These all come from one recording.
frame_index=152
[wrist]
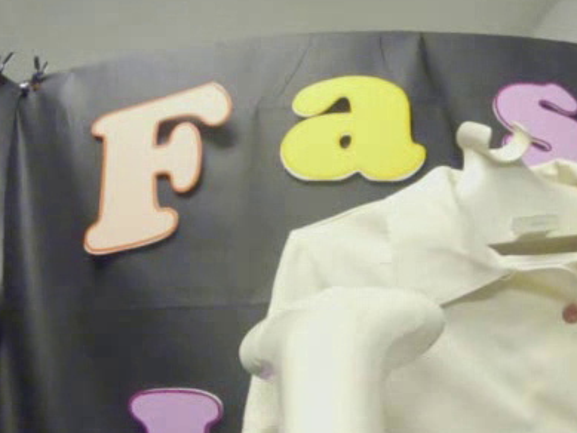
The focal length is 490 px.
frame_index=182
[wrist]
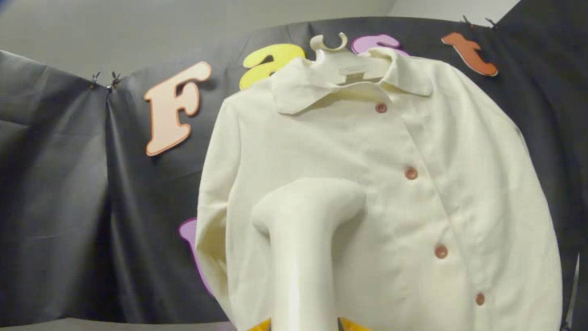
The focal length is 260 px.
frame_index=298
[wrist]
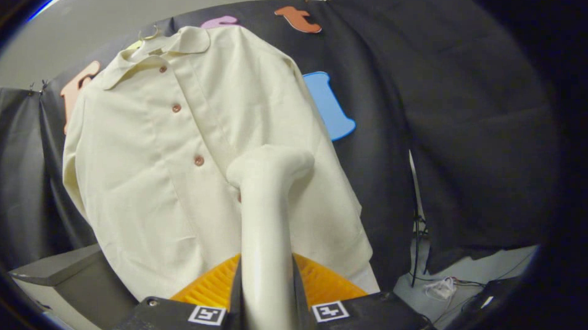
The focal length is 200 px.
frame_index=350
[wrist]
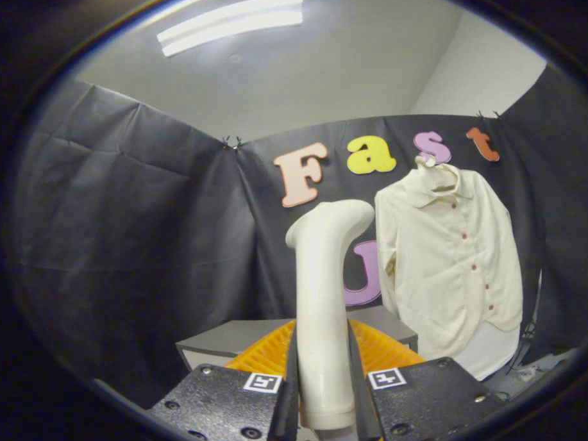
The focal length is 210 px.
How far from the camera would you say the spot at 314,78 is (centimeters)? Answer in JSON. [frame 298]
{"result_cm": 69.2}

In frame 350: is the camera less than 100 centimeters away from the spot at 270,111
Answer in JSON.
{"result": false}

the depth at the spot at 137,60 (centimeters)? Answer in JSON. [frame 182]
{"result_cm": 153.2}

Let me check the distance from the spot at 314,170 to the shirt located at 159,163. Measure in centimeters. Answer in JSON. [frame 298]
{"result_cm": 21.6}

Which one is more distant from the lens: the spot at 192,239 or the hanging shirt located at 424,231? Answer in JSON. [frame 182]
{"result": "spot at 192,239"}

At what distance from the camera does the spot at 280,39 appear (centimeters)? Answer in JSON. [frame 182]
{"result_cm": 87.4}

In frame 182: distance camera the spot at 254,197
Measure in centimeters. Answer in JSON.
{"result_cm": 27.4}

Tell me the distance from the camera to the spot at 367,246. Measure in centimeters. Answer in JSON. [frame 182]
{"result_cm": 23.8}

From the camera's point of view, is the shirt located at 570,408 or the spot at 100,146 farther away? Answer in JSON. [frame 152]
{"result": "spot at 100,146"}

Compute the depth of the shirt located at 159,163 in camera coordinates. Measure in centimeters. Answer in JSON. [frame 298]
{"result_cm": 23.4}

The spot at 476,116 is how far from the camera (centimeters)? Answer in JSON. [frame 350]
{"result_cm": 83.1}

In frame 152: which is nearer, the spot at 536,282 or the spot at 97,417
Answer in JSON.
{"result": "spot at 536,282"}

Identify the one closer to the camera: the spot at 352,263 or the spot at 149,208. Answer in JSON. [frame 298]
{"result": "spot at 149,208"}

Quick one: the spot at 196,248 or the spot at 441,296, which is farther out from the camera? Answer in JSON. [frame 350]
{"result": "spot at 196,248"}

